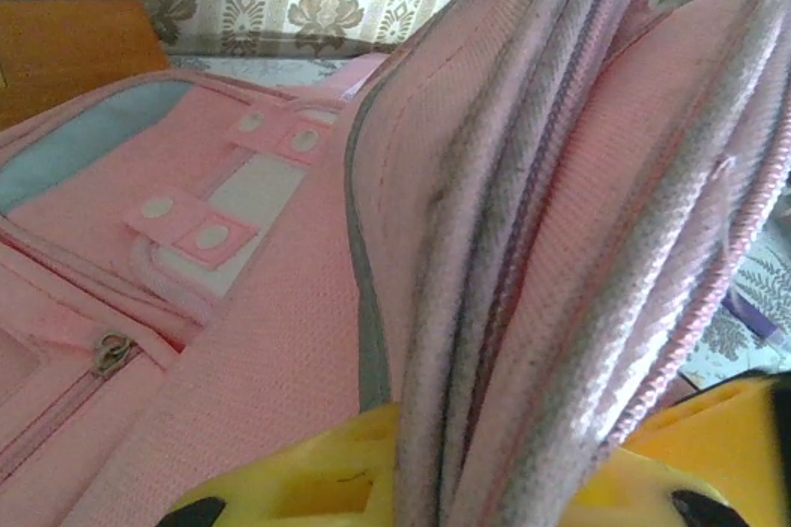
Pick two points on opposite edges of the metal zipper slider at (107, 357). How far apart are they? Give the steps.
True size ≈ 1.7 cm
Edges: (99, 376), (120, 333)
Size in the image = √((120 − 99)² + (376 − 333)²) = 48 px
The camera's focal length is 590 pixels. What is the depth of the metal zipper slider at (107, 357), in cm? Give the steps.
Depth = focal length × true size ÷ size in the image = 590 × 1.7 ÷ 48 = 20.9 cm
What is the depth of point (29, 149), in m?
0.275
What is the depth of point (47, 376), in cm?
20.6
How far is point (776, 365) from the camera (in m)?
0.479
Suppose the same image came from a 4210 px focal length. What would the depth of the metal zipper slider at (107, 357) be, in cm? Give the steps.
Depth = focal length × true size ÷ size in the image = 4210 × 1.7 ÷ 48 = 149.1 cm
